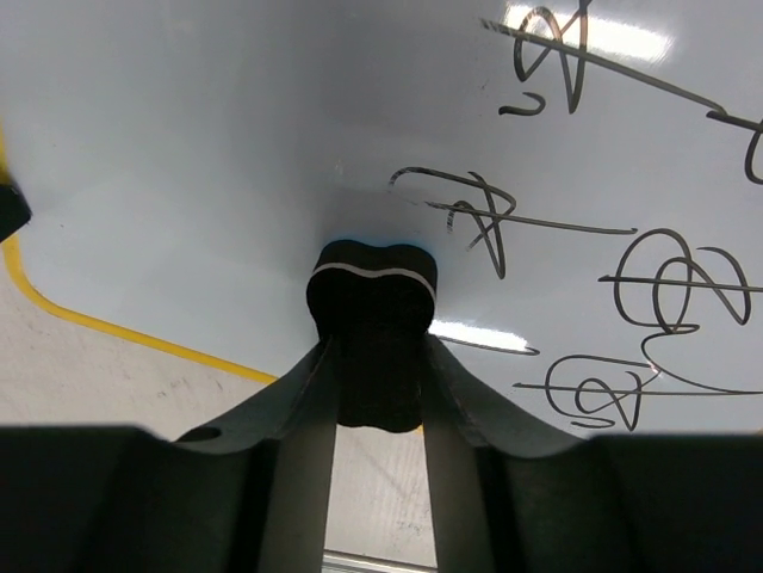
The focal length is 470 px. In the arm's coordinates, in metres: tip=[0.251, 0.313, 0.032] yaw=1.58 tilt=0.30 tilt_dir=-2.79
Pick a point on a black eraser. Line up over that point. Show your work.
Black eraser: at (372, 300)
Where the gripper would land: (377, 342)
Error right in the picture ≈ -0.002 m
Error up in the picture ≈ 0.013 m
Picture right, in the arm's axes = (cos(yaw), sin(yaw)) = (cos(1.58), sin(1.58)) = (-0.009, 1.000)
Picture up, in the arm's axes = (-sin(yaw), cos(yaw)) = (-1.000, -0.009)
Move = error right × picture right + error up × picture up = -0.002 × (-0.009, 1.000) + 0.013 × (-1.000, -0.009) = (-0.013, -0.002) m
Goal = tip + move = (0.251, 0.313) + (-0.013, -0.002) = (0.238, 0.311) m
Length of the move = √((-0.013)² + (-0.002)²) = 0.013 m
Lined up to begin with (within 0.02 m)? 0.013 < 0.02, so yes
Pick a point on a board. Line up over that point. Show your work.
Board: at (216, 143)
Where the gripper would land: (377, 342)
Error right in the picture ≈ -0.049 m
Error up in the picture ≈ 0.055 m
Picture right, in the arm's axes = (cos(yaw), sin(yaw)) = (cos(1.58), sin(1.58)) = (-0.009, 1.000)
Picture up, in the arm's axes = (-sin(yaw), cos(yaw)) = (-1.000, -0.009)
Move = error right × picture right + error up × picture up = -0.049 × (-0.009, 1.000) + 0.055 × (-1.000, -0.009) = (-0.055, -0.049) m
Goal = tip + move = (0.251, 0.313) + (-0.055, -0.049) = (0.196, 0.264) m
Length of the move = √((-0.055)² + (-0.049)²) = 0.074 m
Lined up to begin with (within 0.02 m)? 0.074 ≥ 0.02, so no
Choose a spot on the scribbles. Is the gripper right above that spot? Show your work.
Scribbles: at (560, 228)
Where the gripper would land: (377, 342)
Error right in the picture ≈ 0.055 m
Error up in the picture ≈ 0.032 m
Picture right, in the arm's axes = (cos(yaw), sin(yaw)) = (cos(1.58), sin(1.58)) = (-0.009, 1.000)
Picture up, in the arm's axes = (-sin(yaw), cos(yaw)) = (-1.000, -0.009)
Move = error right × picture right + error up × picture up = 0.055 × (-0.009, 1.000) + 0.032 × (-1.000, -0.009) = (-0.032, 0.055) m
Goal = tip + move = (0.251, 0.313) + (-0.032, 0.055) = (0.219, 0.368) m
Length of the move = √((-0.032)² + 0.055²) = 0.064 m
Lined up (within 0.02 m)? 0.064 ≥ 0.02, so no
